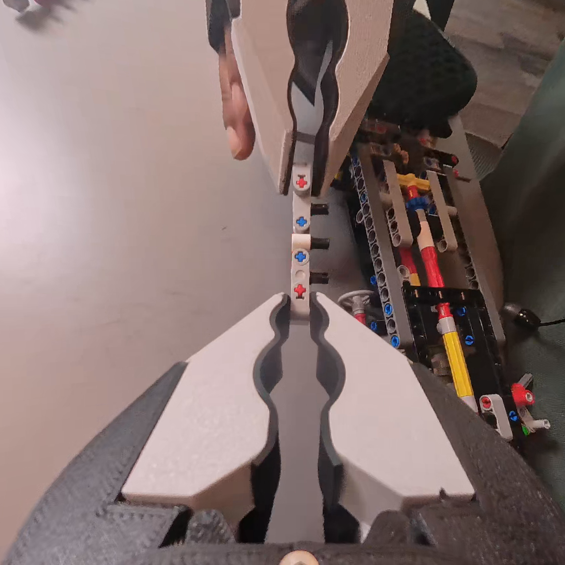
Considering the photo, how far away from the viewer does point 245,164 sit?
26.4 cm

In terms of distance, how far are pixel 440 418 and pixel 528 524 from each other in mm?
25

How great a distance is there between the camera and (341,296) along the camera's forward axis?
0.209 m

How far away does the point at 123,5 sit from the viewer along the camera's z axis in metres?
0.311

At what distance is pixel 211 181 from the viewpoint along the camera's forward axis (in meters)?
0.250

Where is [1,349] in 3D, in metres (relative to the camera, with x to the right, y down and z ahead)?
(-0.131, 0.033, 0.173)

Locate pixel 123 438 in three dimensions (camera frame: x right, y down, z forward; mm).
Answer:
(-33, 33, 73)

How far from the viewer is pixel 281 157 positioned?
0.162 metres

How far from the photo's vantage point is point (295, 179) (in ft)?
0.532

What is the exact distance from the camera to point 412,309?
0.170 metres

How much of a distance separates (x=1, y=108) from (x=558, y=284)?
34.8 centimetres

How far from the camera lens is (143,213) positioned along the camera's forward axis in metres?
0.226

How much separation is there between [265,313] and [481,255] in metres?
0.227

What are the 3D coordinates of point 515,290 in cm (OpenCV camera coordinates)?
(16.3, 0.7, 24.1)

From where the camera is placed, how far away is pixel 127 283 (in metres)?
0.203

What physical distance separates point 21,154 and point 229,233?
124 mm
